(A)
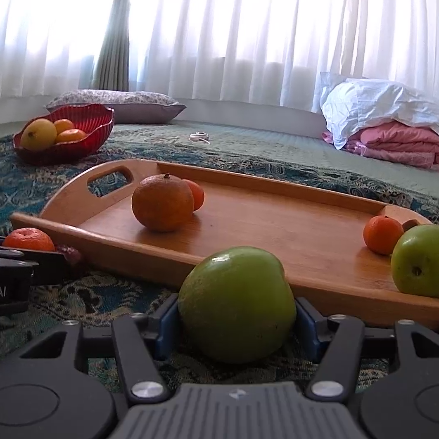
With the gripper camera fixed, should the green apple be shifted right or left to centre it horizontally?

left

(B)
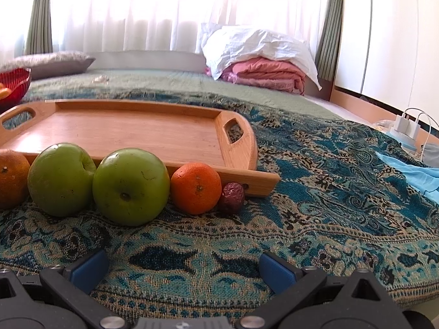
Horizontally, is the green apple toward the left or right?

left

